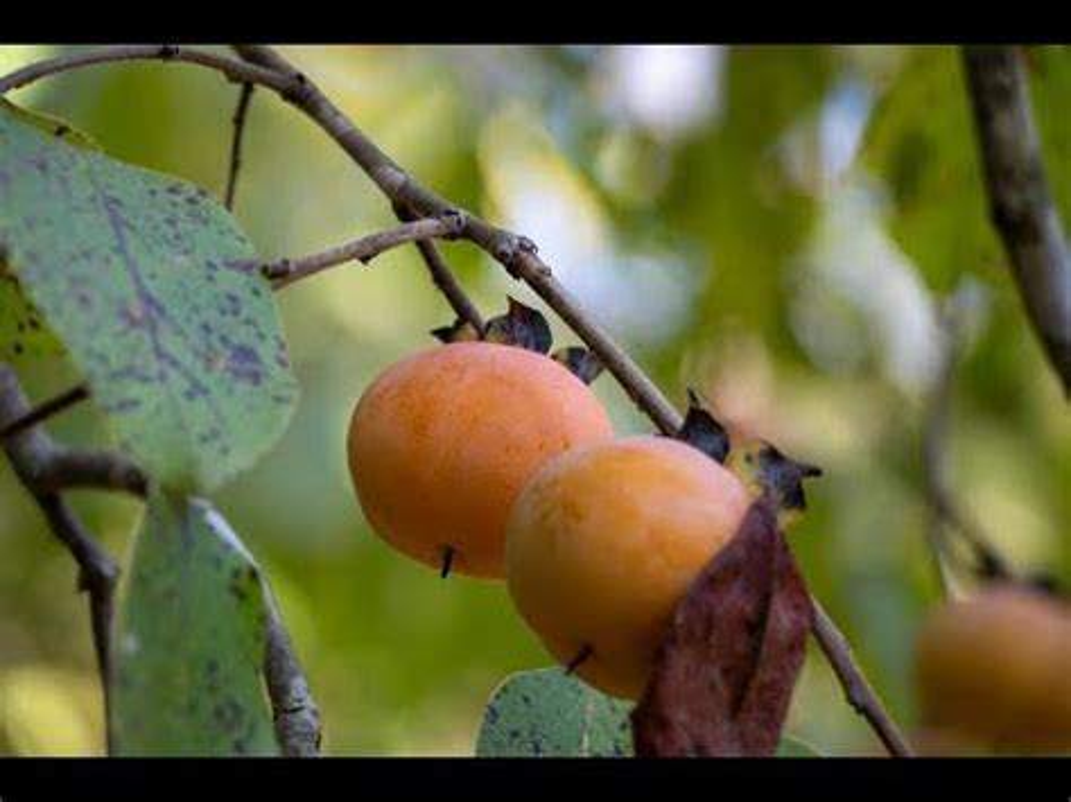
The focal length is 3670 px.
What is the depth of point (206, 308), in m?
0.515
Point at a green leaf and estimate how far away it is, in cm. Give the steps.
Position in the image: (190, 640)
Opposite edges: (184, 498), (193, 755)
Size in the image = √((193 - 184)² + (755 - 498)²) = 257 px
Real size ≈ 3.4 cm
Depth = focal length × real size / size in the image = 3670 × 3.4 / 257 = 48.6 cm
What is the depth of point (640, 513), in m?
0.504
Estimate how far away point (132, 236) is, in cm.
52.7
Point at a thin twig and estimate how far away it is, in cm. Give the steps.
Position in the image: (566, 310)
Opposite edges: (260, 46), (904, 751)
Size in the image = √((904 - 260)² + (751 - 46)²) = 955 px
Real size ≈ 14.4 cm
Depth = focal length × real size / size in the image = 3670 × 14.4 / 955 = 55.3 cm
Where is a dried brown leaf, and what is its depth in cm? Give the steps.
Position in the image: (730, 651)
Opposite edges: (688, 755), (773, 513)
Size in the image = √((773 - 688)² + (755 - 513)²) = 256 px
Real size ≈ 3.5 cm
Depth = focal length × real size / size in the image = 3670 × 3.5 / 256 = 50.2 cm
